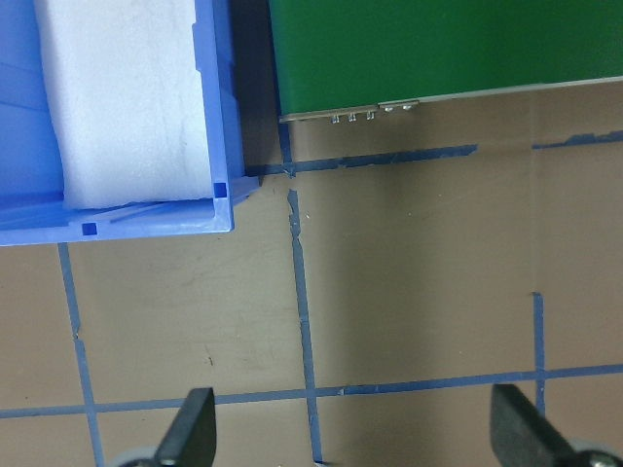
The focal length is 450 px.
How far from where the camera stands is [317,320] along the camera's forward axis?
0.468 meters

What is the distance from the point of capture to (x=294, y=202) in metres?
0.450

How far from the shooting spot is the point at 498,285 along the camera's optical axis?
18.06 inches

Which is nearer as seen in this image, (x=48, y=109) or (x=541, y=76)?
(x=541, y=76)

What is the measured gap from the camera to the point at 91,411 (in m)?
0.489

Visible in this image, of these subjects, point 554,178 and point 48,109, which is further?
point 554,178

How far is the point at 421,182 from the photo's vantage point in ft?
1.459

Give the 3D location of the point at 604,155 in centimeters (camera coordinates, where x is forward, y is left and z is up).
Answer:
(43.7, -28.3, 7.8)

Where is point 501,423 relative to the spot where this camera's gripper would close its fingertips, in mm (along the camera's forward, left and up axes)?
(-25, -44, 1)

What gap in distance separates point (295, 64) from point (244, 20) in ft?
0.342

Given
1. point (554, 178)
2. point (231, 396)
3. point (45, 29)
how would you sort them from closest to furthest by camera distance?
point (45, 29) < point (554, 178) < point (231, 396)

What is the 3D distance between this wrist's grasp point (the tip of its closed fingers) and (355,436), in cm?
36.6

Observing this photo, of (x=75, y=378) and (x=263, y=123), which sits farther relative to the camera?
(x=75, y=378)

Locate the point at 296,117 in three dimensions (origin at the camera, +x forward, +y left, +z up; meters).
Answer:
(0.366, 0.014, 0.096)

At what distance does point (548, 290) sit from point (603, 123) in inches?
6.73

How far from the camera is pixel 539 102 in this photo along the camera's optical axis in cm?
43.1

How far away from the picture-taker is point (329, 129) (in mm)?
439

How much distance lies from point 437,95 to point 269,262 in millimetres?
224

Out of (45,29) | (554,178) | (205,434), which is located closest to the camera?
(205,434)

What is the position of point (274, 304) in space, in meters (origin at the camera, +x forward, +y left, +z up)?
(0.467, 0.040, -0.071)

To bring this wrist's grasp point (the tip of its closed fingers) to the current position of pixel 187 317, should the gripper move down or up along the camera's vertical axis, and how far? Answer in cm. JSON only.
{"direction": "down", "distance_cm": 2.8}

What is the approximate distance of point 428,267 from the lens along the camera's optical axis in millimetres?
457

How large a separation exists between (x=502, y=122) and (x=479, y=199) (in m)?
0.077

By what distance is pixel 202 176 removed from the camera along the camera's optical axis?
1.365ft

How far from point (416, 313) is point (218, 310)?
204mm

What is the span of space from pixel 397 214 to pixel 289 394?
0.222 m

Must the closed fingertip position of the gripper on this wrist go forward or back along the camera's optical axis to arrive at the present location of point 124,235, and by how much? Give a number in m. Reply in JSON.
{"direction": "forward", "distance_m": 0.155}
